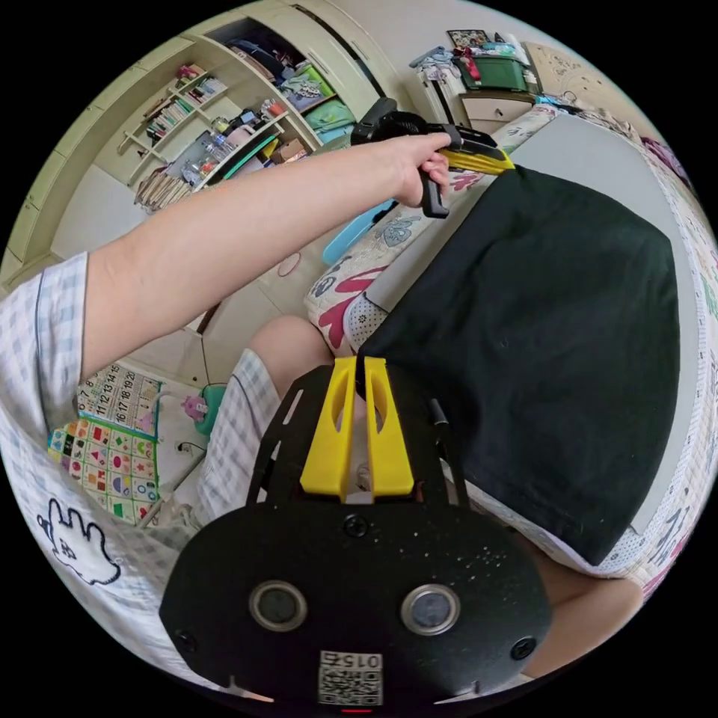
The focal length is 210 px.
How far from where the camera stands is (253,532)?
0.042 metres

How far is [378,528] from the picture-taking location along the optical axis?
45mm

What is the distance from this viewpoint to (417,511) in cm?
4.9

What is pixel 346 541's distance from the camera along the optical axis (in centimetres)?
4.2

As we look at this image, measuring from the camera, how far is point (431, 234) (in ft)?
1.307

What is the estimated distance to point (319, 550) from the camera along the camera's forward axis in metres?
0.040

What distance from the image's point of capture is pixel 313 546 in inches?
1.60
